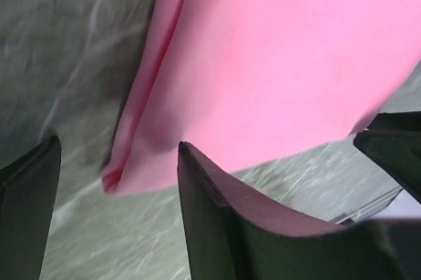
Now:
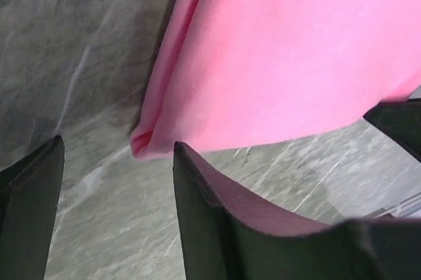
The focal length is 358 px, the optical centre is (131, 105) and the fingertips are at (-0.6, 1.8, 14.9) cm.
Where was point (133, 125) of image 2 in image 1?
[103, 162]
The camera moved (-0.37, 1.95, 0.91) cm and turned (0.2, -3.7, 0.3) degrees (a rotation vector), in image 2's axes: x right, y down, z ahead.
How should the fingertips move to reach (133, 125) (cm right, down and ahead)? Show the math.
Same point in image 1: (103, 162)
Lens distortion: small
Corrected for the turn = (103, 162) rotated by (-0.2, 3.7, -0.3) degrees = (126, 163)
Disparity in y = 163 - 125 = 38 px
Pixels from centre = 163 - 105 = 58 px
Depth = (focal length × move down - pixels from centre × move ahead) / disparity = (358 × 1.95 - 58 × 0.91) / 38 = (698.1 - 52.78) / 38 = 645.32 / 38 = 17.0 cm
Right of the camera = (x - centre x) × depth / focal length = (133 - 131) × 17.0 / 358 = 0.1 cm
Down from the camera = (y - centre y) × depth / focal length = (125 - 105) × 17.0 / 358 = 0.9 cm
From the fingertips = (right, down, depth) - fingertips = (0.1, 0.9, 17.0) - (-0.6, 1.8, 14.9) = (0.7, -0.9, 2.1) cm
Between the fingers? no
